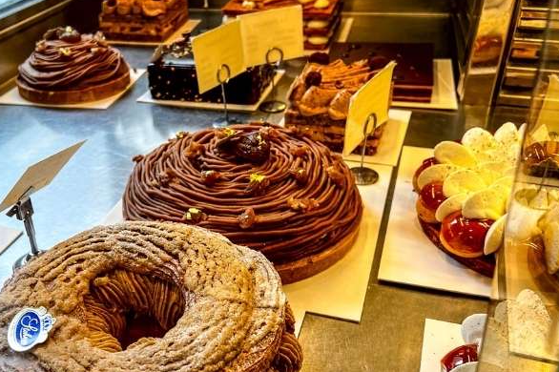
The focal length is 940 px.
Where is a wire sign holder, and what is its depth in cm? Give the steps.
Pixel: (28, 189)
Endpoints: (13, 268), (74, 143)
Size in the image = √((74 - 13)² + (268 - 143)²) = 139 px
Real size ≈ 9.9 cm
Depth = focal length · real size / size in the image = 940 · 9.9 / 139 = 66.9 cm
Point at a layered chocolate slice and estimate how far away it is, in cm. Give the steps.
Pixel: (184, 78)
Endpoints: (148, 69), (266, 88)
Size in the image = √((266 - 148)² + (88 - 69)²) = 120 px
Real size ≈ 13.7 cm
Depth = focal length · real size / size in the image = 940 · 13.7 / 120 = 107.3 cm
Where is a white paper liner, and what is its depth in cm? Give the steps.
Pixel: (341, 274)
Endpoints: (101, 222), (373, 254)
Size in the image = √((373 - 101)² + (254 - 222)²) = 274 px
Real size ≈ 21.9 cm
Depth = focal length · real size / size in the image = 940 · 21.9 / 274 = 75.1 cm
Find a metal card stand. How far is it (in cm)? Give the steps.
Pixel: (28, 222)
Endpoints: (23, 194), (28, 262)
Size in the image = √((28 - 23)² + (262 - 194)²) = 68 px
Real size ≈ 5.0 cm
Depth = focal length · real size / size in the image = 940 · 5.0 / 68 = 69.1 cm
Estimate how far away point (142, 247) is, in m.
0.630
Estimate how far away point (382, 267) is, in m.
0.757
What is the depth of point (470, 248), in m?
0.743
